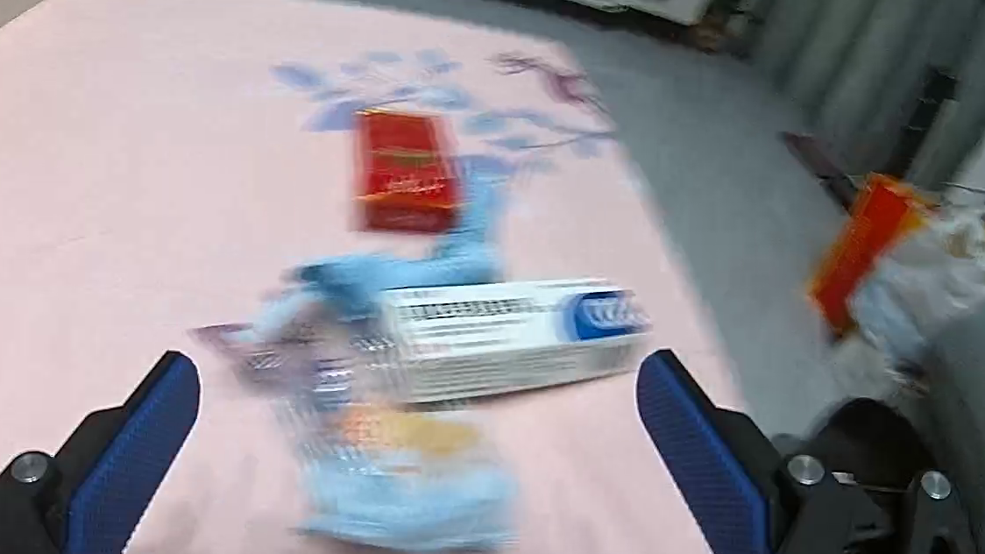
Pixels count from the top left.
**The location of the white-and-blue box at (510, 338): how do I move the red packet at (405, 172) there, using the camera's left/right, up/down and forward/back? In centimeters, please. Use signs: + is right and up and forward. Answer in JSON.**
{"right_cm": 4.6, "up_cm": -7.5, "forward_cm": -7.7}

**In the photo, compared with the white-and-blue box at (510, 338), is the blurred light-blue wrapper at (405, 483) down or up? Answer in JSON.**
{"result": "down"}

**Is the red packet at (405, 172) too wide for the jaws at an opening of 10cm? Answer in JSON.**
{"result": false}

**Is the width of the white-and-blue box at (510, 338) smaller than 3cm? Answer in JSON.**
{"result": false}

